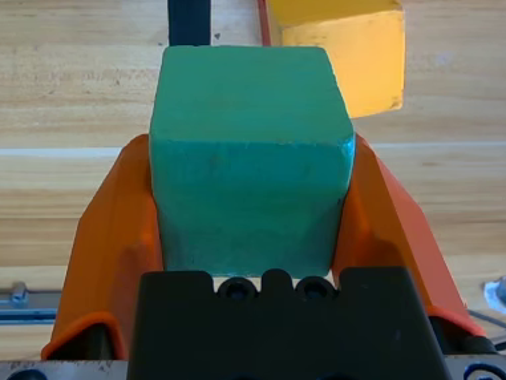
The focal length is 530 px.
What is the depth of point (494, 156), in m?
0.298
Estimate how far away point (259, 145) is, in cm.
10.6
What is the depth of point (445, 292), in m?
0.090
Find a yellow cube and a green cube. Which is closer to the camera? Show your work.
Yellow cube: at (340, 41), depth ≈ 16.9 cm
Green cube: at (245, 157), depth ≈ 10.7 cm
Comparison: 10.7 < 16.9
Closer to the camera: green cube
